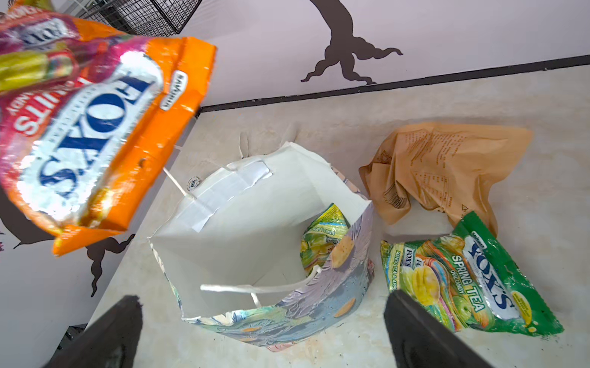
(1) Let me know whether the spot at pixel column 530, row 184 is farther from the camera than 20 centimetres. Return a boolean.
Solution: true
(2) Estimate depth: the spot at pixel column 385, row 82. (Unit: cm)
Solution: approx. 64.7 centimetres
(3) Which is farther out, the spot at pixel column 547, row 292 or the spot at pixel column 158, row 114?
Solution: the spot at pixel column 547, row 292
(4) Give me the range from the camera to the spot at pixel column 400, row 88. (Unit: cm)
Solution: approx. 59.6 centimetres
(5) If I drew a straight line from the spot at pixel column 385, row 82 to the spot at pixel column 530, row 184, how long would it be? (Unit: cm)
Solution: approx. 34.8 centimetres
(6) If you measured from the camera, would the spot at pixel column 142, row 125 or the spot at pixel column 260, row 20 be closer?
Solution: the spot at pixel column 142, row 125
